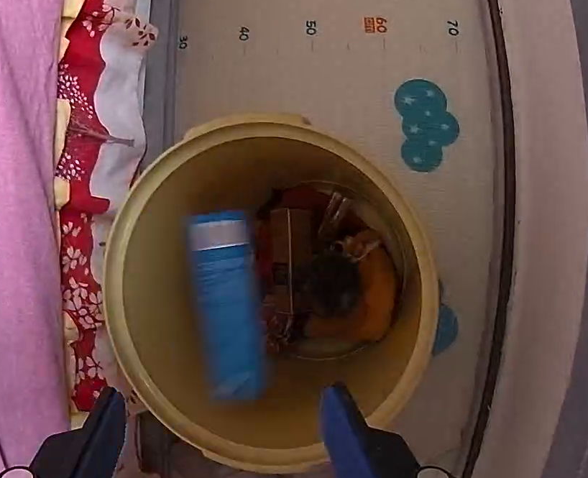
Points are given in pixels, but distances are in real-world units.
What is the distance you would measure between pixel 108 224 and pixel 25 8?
25.5 cm

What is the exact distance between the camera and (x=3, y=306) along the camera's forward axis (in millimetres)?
297

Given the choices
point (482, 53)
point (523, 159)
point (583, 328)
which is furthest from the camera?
point (482, 53)

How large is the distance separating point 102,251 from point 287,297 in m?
0.22

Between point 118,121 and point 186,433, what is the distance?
34.6 centimetres

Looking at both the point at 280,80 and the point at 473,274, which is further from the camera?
the point at 280,80

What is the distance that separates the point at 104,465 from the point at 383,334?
1.464 ft

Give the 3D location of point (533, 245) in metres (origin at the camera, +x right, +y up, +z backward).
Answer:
(0.254, -0.001, -0.417)

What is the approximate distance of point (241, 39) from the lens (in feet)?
2.00

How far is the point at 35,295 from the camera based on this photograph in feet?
1.05

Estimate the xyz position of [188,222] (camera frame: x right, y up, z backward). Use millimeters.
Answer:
(-102, 17, -422)

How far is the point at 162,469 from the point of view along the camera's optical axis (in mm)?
611

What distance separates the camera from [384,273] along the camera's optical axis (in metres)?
0.51

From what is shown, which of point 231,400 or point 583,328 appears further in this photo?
point 231,400

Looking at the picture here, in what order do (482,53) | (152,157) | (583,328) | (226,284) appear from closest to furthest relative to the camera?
(583,328) → (226,284) → (482,53) → (152,157)

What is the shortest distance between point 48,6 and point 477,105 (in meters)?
0.51

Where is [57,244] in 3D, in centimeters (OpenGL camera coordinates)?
(-21.0, -0.1, -35.7)

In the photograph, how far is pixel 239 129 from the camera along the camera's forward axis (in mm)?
336

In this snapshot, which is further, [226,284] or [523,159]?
[523,159]

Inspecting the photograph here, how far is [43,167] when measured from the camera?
1.080ft

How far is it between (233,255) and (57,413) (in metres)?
0.23

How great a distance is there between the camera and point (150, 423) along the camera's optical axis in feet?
1.98

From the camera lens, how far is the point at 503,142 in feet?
1.73
